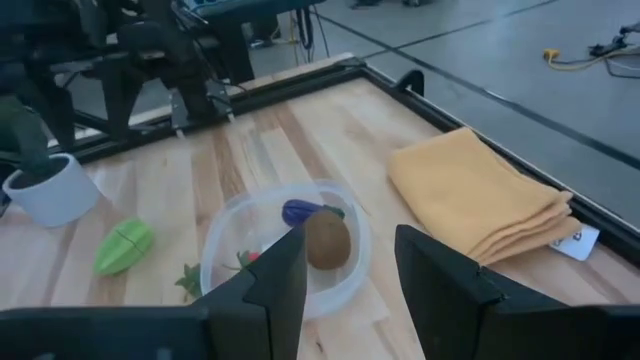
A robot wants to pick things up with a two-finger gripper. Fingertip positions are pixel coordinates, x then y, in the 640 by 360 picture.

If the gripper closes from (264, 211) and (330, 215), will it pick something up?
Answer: No

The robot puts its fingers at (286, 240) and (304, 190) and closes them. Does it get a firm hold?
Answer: Yes

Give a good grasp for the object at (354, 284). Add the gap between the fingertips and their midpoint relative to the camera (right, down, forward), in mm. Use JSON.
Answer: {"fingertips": [[305, 240], [369, 216]], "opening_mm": 79, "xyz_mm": [18, 52, 369]}

